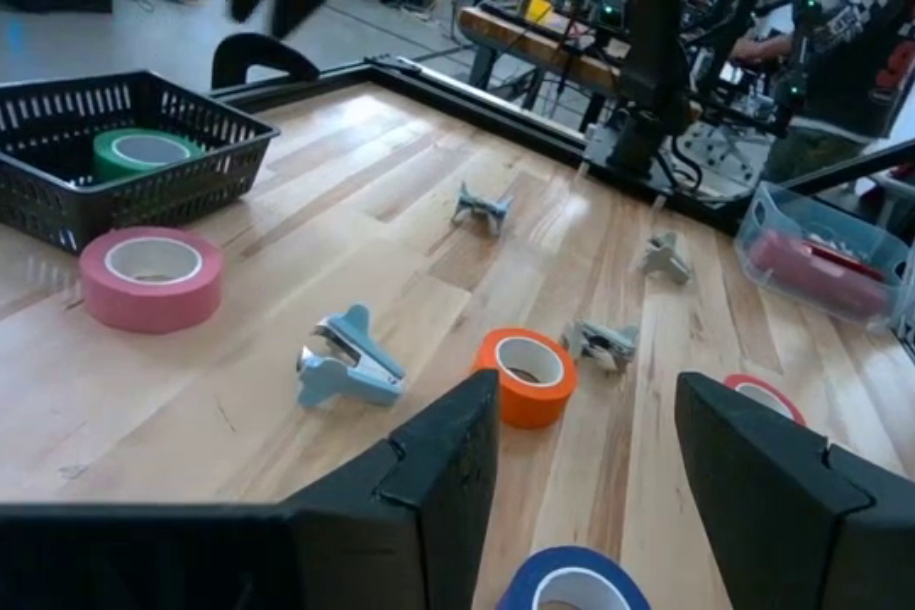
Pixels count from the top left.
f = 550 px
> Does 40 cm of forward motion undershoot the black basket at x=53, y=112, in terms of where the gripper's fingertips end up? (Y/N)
N
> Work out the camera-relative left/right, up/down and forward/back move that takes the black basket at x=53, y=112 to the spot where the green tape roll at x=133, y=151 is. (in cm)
3.5 to the right, 1.9 down, 2.1 forward
